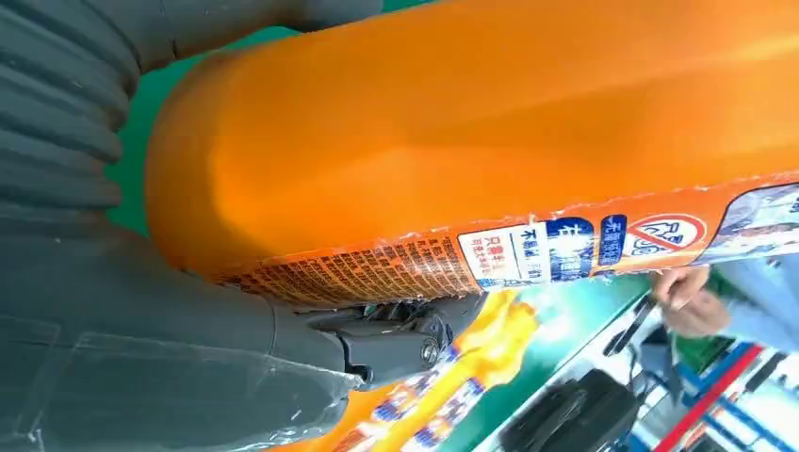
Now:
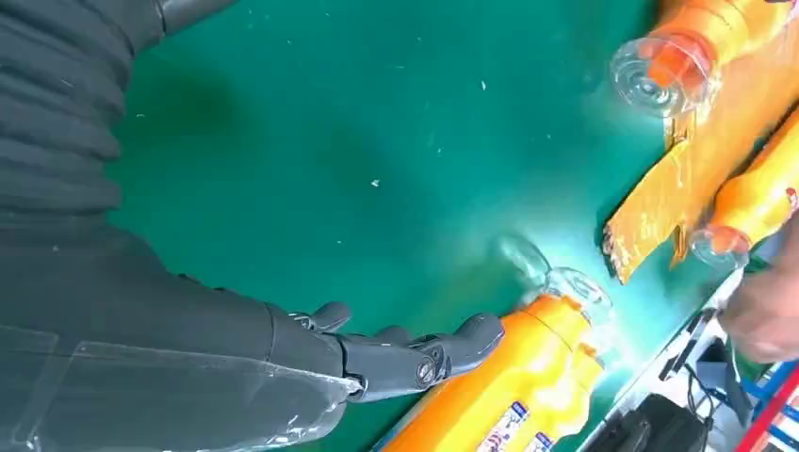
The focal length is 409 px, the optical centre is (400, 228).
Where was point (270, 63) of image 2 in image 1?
out of view
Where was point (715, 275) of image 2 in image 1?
hidden
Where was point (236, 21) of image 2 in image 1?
out of view
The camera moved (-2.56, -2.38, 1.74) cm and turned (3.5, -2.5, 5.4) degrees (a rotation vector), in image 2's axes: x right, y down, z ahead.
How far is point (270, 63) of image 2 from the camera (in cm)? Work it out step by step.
In image 1: out of view, so can't triangulate
Estimated depth ≈ 16.9 cm
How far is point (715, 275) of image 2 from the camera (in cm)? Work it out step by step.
In image 1: hidden, so can't triangulate
Estimated depth ≈ 68.5 cm
